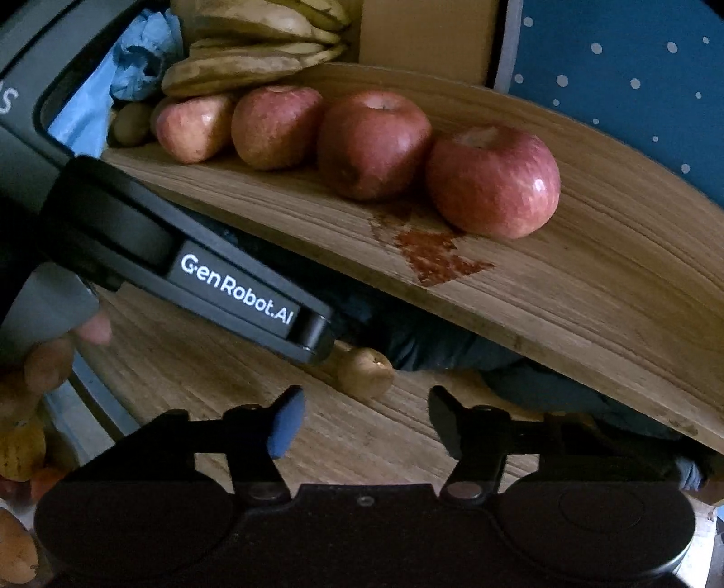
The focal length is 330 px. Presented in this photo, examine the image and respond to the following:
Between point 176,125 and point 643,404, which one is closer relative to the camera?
point 643,404

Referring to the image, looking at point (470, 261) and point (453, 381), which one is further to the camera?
point (453, 381)

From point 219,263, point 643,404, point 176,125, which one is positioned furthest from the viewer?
point 176,125

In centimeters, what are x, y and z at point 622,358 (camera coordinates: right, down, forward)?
(11.8, 2.2, 12.2)

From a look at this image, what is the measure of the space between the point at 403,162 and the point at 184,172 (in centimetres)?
16.7

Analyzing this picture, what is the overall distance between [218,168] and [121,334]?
138 millimetres

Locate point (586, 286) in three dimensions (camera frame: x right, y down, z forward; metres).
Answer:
(0.114, -0.013, 0.150)

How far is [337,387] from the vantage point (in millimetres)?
182

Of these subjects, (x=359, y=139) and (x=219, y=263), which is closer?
(x=219, y=263)

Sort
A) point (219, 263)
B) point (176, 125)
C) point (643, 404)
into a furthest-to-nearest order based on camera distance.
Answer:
point (176, 125) > point (643, 404) > point (219, 263)

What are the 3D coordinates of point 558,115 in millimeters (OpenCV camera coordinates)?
(108, -109, 144)

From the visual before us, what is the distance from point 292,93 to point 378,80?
0.056 metres

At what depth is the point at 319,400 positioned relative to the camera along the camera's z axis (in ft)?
0.579

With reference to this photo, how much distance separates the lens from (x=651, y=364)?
0.390ft

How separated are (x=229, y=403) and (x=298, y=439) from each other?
0.145 feet

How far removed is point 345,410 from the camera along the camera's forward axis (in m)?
0.174

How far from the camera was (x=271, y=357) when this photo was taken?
0.633 feet

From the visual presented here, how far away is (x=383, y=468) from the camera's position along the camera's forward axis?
154 millimetres

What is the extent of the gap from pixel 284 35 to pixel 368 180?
12.0 cm

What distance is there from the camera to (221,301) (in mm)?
83

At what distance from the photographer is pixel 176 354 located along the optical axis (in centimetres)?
18.9

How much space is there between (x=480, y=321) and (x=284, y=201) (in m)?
0.126

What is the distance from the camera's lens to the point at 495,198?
0.135 m
